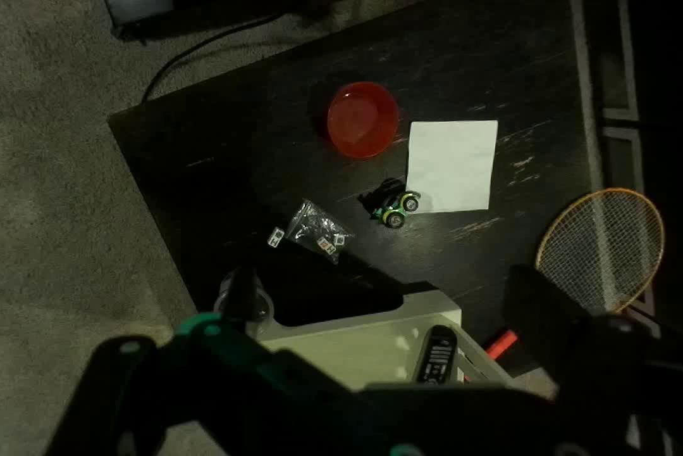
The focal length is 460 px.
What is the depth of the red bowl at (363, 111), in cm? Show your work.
Actual size ≈ 12.4 cm
Edges: (362, 82), (362, 158)
Size in pixels = 158 - 82 = 76 px
Depth = focal length * actual size / size in pixels = 460 * 12.4 / 76 = 75.1 cm
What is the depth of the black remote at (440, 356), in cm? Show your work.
Actual size ≈ 5.7 cm
Edges: (422, 352), (453, 359)
Size in pixels = sqrt((453 - 422)^2 + (359 - 352)^2) = 32 px
Depth = focal length * actual size / size in pixels = 460 * 5.7 / 32 = 81.9 cm
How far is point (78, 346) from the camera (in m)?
1.29
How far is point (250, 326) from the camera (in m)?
0.14
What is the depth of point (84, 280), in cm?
124.1
